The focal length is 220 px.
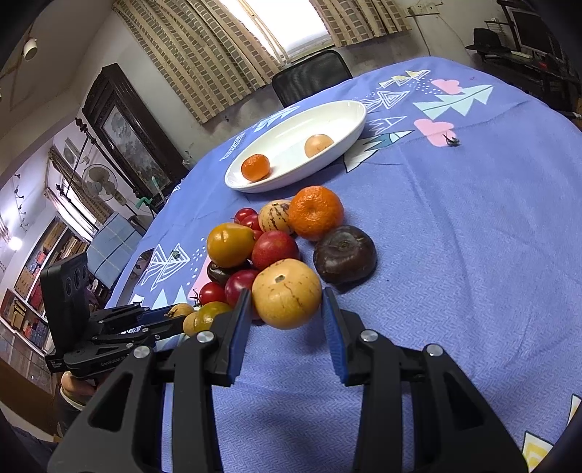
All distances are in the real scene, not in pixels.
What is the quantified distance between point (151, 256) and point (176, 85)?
1.441 metres

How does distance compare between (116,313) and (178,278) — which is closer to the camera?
(116,313)

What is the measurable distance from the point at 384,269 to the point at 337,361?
89 mm

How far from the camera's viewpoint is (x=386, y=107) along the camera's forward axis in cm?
31.8

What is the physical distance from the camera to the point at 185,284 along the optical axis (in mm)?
271

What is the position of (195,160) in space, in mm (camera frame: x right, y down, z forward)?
(-773, -644, 1677)

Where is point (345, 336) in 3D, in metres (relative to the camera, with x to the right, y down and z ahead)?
(0.022, 0.038, 0.078)

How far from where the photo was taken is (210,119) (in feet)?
4.660

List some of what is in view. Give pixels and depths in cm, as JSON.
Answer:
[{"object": "speckled yellow fruit", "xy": [287, 298], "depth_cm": 10.3}, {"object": "white plate", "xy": [349, 120], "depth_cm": 32.2}]

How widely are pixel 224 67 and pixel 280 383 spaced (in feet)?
5.103

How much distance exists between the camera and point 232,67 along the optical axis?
1035 mm

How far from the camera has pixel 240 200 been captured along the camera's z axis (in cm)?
33.4

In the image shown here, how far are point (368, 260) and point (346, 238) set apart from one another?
23 millimetres

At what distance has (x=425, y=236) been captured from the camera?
14.1cm

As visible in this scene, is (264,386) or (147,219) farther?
(147,219)

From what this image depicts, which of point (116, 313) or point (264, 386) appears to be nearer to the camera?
point (264, 386)

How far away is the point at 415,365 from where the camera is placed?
6.0cm

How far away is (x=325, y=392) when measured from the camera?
0.106 m
